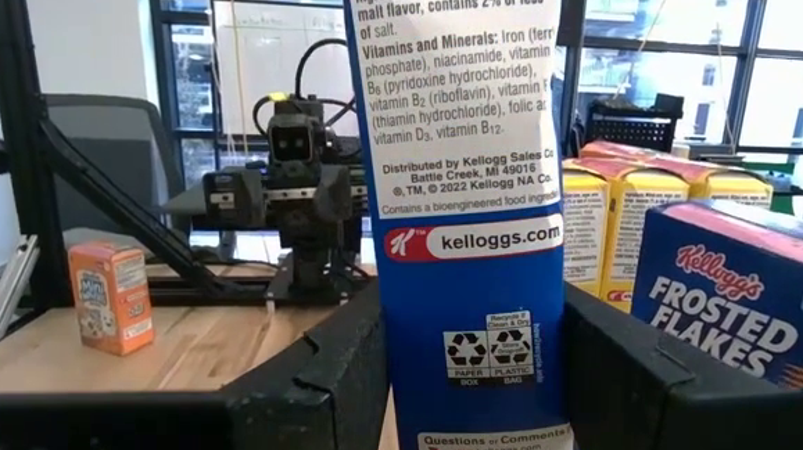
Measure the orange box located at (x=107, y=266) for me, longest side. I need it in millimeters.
132 mm

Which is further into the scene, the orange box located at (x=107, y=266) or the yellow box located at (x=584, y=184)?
the orange box

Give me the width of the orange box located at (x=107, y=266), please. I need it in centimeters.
8.5 cm

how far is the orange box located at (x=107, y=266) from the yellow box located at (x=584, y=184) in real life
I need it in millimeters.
524 mm

